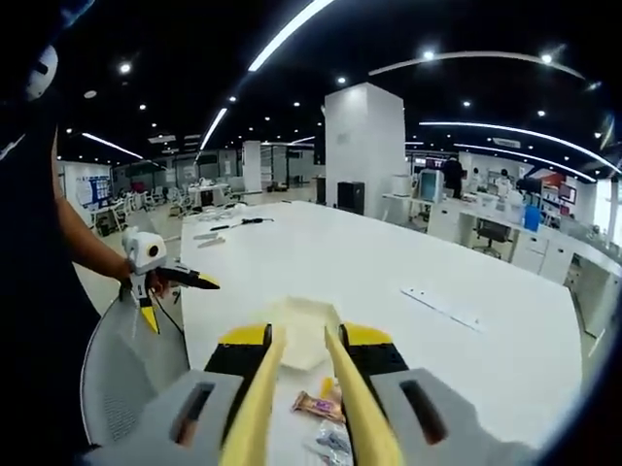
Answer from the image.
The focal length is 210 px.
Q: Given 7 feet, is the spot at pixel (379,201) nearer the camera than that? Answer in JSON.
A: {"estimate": false}
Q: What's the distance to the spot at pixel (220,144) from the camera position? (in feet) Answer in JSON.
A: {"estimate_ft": 17.7}
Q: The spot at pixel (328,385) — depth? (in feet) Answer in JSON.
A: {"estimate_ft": 0.9}
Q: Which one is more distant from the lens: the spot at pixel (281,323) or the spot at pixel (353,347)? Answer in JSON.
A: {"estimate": "spot at pixel (281,323)"}
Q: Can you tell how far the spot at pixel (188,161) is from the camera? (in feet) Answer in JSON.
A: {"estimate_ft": 18.4}
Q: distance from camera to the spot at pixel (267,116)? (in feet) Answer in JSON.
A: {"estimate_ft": 14.5}
